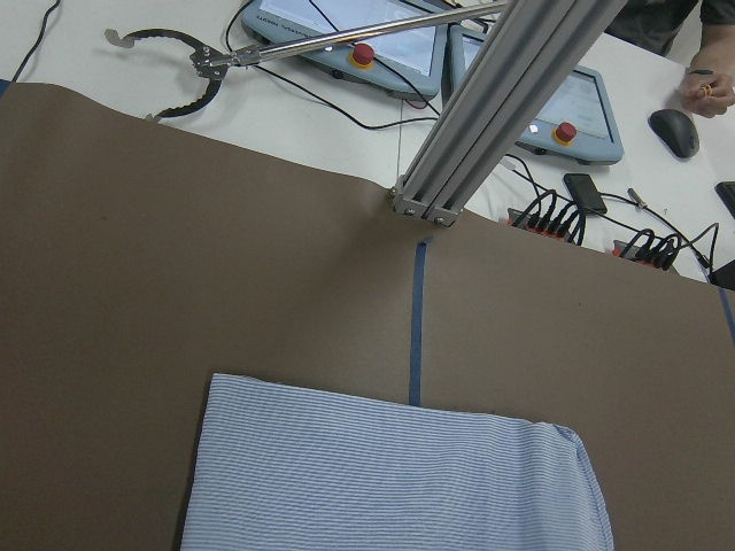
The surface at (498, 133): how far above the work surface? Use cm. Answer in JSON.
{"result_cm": 13.0}

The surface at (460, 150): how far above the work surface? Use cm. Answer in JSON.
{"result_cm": 10.1}

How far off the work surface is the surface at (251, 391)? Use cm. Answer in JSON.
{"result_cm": 0.0}

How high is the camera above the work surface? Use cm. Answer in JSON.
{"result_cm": 40.2}

